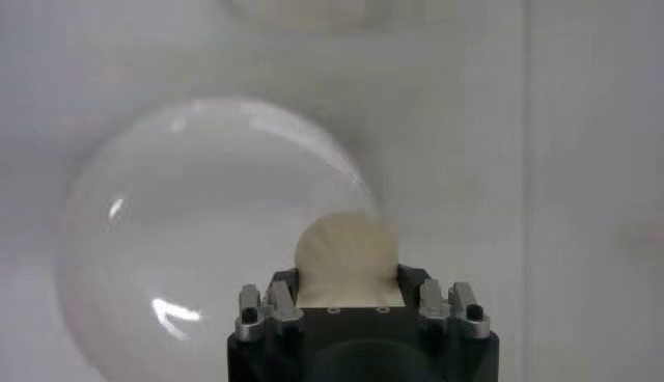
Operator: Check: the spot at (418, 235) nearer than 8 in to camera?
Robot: no
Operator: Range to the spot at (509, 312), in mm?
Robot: I'd say 447 mm.
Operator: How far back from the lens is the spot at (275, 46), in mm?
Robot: It's 378 mm away.
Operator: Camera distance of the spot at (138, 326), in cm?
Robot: Estimated at 33.5 cm.
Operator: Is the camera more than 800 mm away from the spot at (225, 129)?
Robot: no
